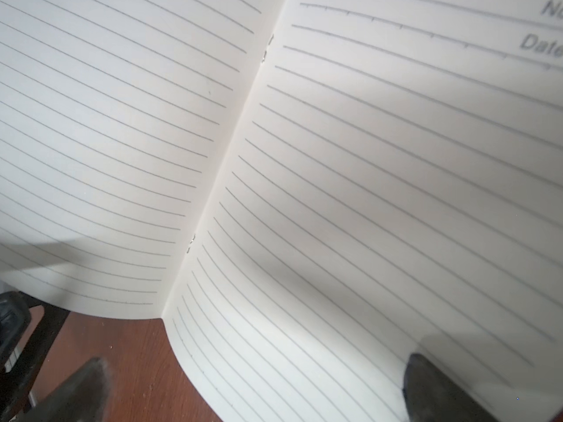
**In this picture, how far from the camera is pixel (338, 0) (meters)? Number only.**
0.113

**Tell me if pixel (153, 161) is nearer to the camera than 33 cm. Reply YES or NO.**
YES.

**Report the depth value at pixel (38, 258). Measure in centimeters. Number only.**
15.1

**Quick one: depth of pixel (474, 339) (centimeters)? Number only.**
9.2

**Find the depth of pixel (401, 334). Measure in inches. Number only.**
4.1

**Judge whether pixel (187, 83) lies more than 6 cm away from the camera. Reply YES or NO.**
YES.

